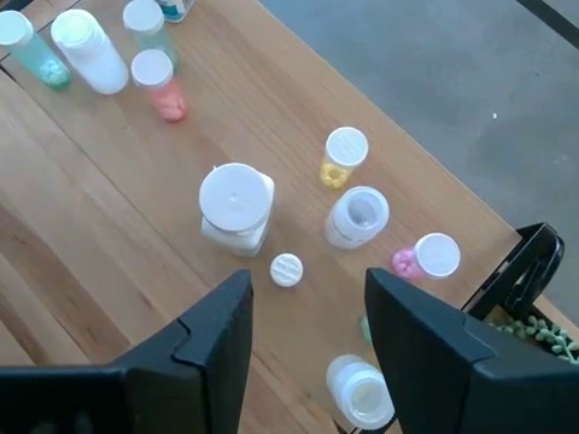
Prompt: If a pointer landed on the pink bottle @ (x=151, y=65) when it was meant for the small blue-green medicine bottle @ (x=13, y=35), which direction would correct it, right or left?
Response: left

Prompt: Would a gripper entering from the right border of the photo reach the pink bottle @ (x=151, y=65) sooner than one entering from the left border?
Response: no

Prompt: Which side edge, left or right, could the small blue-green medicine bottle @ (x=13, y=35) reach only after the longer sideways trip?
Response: right

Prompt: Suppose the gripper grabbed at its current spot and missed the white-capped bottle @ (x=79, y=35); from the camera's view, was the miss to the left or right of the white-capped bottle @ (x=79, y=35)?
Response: right

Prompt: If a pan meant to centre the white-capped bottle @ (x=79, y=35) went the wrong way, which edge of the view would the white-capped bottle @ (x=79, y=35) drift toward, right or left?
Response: left

